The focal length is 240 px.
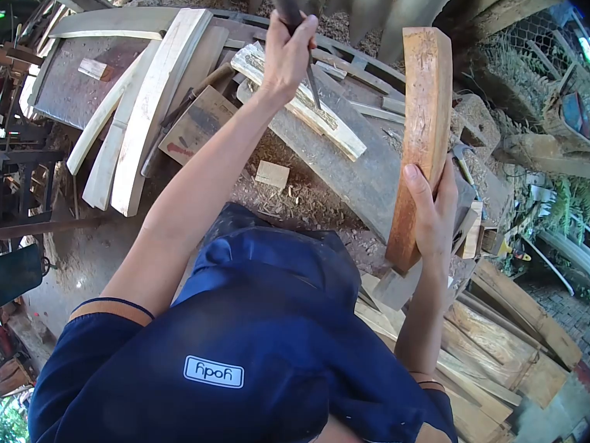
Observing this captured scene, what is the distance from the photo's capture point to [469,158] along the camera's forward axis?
0.557 meters

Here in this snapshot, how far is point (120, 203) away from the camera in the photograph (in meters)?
0.551

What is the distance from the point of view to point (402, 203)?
0.260m

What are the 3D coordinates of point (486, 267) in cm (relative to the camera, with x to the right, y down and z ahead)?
(98.2, 22.4, 91.1)

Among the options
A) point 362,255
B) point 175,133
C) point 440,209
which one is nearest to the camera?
point 440,209

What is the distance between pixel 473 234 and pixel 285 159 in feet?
1.953

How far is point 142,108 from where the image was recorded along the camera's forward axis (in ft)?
1.562

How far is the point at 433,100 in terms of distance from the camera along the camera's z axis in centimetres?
17.9

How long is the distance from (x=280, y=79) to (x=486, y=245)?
76.2 cm

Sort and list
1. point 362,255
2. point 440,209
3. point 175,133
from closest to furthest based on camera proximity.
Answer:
point 440,209
point 175,133
point 362,255

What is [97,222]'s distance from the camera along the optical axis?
3.929 ft

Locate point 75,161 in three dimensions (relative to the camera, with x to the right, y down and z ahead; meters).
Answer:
(-0.736, -0.212, 0.531)

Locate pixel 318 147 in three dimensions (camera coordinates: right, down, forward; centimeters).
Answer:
(4.5, -14.1, 44.0)

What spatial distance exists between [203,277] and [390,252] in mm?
249

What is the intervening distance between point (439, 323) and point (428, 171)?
204mm

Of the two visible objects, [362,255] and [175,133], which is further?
[362,255]

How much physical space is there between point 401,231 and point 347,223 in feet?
1.121

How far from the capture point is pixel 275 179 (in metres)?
0.570

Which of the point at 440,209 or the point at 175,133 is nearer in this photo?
the point at 440,209

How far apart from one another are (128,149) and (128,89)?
184 millimetres

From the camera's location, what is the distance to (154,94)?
0.460 metres

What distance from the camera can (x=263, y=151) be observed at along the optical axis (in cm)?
57.1
